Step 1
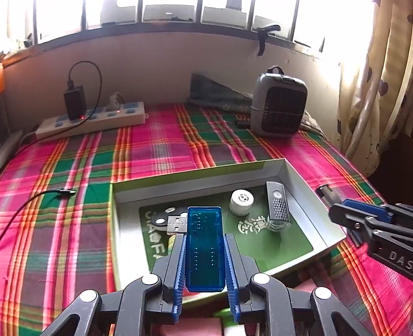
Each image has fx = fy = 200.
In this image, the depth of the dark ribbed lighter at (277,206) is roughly 22.6 cm.
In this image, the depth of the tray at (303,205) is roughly 25.4 cm.
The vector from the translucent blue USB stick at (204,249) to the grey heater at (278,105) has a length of 33.8 cm.
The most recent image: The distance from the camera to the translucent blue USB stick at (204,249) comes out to 10.9 cm.
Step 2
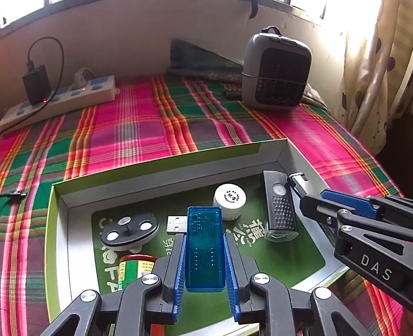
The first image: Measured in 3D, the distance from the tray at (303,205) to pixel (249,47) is 42.7 cm.
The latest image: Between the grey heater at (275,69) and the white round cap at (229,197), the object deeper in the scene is the grey heater.
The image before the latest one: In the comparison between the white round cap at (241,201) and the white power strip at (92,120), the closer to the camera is the white round cap.
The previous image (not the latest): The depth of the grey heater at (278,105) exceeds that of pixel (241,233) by 14.9 cm.
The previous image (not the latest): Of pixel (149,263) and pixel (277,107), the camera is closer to pixel (149,263).
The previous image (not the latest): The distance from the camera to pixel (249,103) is 49.0 cm.
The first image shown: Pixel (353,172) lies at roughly 35.8 cm from the camera.
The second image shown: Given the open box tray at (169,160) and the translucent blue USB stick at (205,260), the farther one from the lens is the open box tray.
